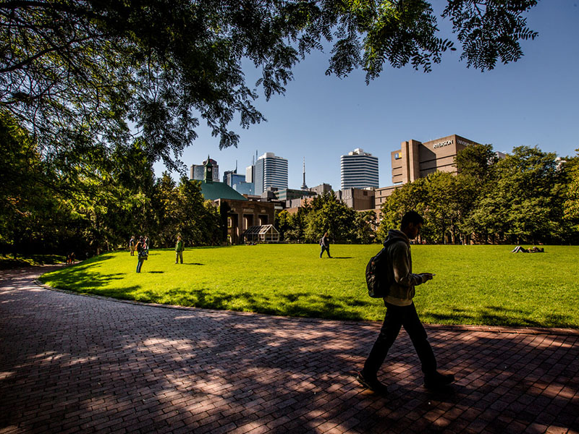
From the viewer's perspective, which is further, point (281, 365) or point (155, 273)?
point (155, 273)

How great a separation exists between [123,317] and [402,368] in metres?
7.21

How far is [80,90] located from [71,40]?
181cm

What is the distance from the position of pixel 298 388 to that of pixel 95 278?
15756 millimetres

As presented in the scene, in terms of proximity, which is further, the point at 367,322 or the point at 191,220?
the point at 191,220

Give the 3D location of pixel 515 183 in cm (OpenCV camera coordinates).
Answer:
(3243, -481, 3878)

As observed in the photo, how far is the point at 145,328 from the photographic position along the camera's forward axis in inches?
267

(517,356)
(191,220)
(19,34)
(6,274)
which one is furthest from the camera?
(191,220)

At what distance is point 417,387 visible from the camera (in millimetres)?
3650

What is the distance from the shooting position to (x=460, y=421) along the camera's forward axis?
2.94 metres

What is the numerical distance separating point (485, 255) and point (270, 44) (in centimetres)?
2159

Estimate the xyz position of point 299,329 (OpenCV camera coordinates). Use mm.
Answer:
(231, 2532, 6308)

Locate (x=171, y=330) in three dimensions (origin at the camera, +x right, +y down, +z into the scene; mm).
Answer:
(-2710, 2610, 6594)

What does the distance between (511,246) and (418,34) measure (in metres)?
35.3

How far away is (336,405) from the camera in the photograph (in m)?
3.32

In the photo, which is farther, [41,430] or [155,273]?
[155,273]

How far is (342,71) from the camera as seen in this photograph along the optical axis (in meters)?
4.80

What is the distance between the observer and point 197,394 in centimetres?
372

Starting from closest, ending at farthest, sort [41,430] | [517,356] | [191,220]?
1. [41,430]
2. [517,356]
3. [191,220]

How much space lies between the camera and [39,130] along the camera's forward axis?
6722 mm

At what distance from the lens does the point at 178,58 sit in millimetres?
4785

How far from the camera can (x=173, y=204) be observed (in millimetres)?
48632

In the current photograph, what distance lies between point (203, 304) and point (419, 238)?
50296 mm
